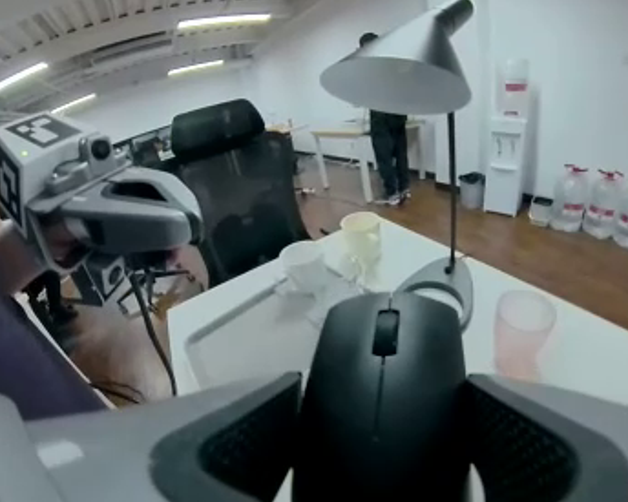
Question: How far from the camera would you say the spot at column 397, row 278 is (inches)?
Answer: Roughly 21.0 in.

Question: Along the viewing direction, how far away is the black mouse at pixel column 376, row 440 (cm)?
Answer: Roughly 8.8 cm.

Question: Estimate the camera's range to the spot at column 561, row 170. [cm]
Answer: Roughly 149.2 cm.

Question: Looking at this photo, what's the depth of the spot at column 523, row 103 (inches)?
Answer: Roughly 55.5 in.

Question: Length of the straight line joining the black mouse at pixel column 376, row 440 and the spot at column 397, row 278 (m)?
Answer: Roughly 0.470 m.

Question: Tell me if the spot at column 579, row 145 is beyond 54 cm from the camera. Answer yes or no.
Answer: Yes.

